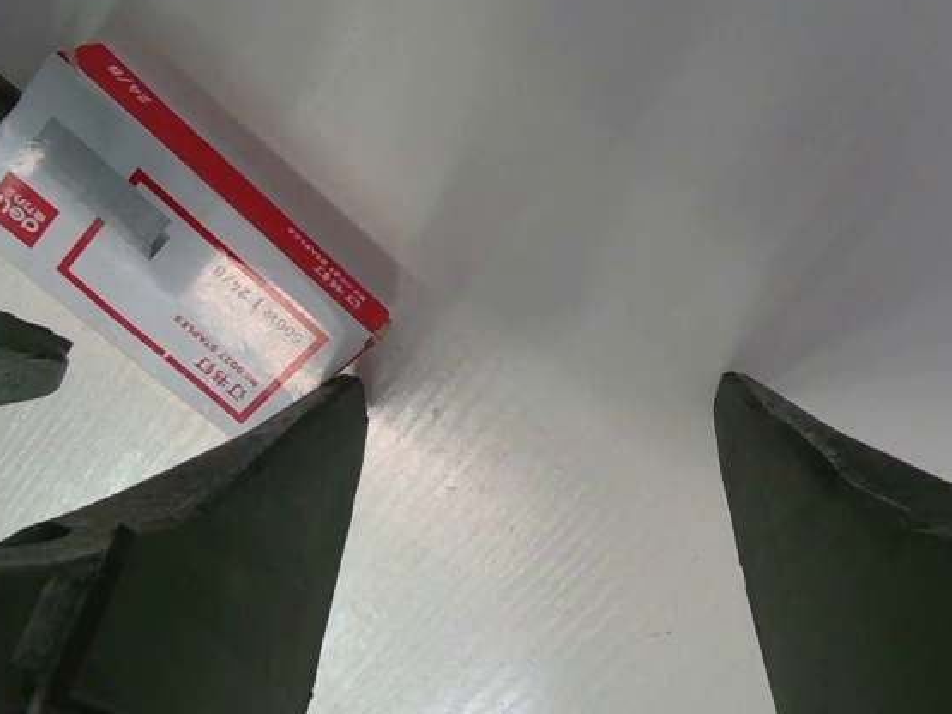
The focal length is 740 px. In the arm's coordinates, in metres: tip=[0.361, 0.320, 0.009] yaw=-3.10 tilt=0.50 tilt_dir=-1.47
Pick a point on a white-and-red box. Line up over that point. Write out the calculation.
White-and-red box: at (103, 194)
Spot straight below the gripper: (537, 384)
Gap right in the image ~ -0.073 m
Gap up in the image ~ 0.042 m
Image right, in the arm's axes = (cos(yaw), sin(yaw)) = (cos(-3.10), sin(-3.10)) = (-0.999, -0.042)
Image up, in the arm's axes = (-sin(yaw), cos(yaw)) = (0.042, -0.999)
Move = gap right * image right + gap up * image up = -0.073 * (-0.999, -0.042) + 0.042 * (0.042, -0.999) = (0.075, -0.039) m
New position = tip + move = (0.361, 0.320) + (0.075, -0.039) = (0.436, 0.281) m
Length of the move = sqrt(0.075**2 + (-0.039)**2) = 0.085 m
Lined up before the move (within 0.02 m)? 0.085 >= 0.02, so no
